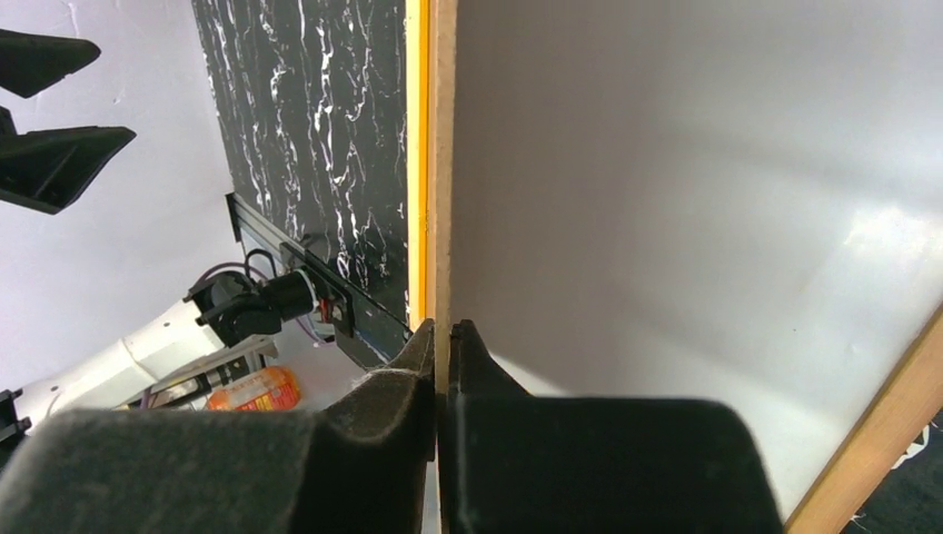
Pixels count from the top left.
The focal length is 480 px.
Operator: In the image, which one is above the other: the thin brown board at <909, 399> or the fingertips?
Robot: The fingertips.
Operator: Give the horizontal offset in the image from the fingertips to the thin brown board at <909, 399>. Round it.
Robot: Right by 19 centimeters.
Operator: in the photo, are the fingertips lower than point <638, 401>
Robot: No.
